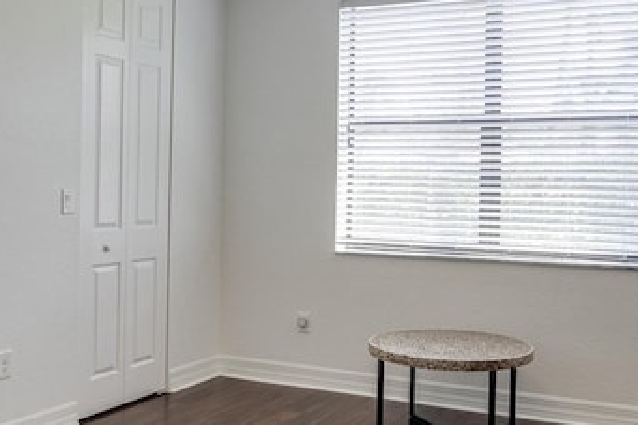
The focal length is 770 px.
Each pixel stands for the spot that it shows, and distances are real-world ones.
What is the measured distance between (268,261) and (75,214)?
1.31 metres

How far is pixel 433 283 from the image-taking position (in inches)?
165

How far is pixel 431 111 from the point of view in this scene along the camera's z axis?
421cm

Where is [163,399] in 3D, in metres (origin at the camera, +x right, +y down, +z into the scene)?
(-0.85, 1.02, 4.24)

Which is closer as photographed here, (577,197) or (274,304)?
(577,197)

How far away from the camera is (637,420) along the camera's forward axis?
372cm

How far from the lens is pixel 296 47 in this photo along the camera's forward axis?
4.54 m

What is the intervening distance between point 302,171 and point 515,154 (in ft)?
4.13

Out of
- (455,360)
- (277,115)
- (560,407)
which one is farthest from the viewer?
(277,115)

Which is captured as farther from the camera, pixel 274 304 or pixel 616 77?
pixel 274 304

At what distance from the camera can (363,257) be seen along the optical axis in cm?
439

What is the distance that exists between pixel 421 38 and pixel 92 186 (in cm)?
193

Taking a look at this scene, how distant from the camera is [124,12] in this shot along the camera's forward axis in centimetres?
402

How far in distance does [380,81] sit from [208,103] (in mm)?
1063

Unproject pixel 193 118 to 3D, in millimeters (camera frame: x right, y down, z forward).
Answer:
(-736, -552, 4526)

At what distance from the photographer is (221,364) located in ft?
15.8

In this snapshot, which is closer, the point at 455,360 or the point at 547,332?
the point at 455,360

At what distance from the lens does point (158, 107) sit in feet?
14.0

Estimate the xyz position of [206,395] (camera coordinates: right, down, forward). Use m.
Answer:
(-0.62, 1.02, 4.32)

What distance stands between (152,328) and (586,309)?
7.60 feet

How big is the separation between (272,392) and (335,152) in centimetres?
142

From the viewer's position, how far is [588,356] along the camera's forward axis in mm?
3833

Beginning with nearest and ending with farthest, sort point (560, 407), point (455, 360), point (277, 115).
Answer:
point (455, 360), point (560, 407), point (277, 115)
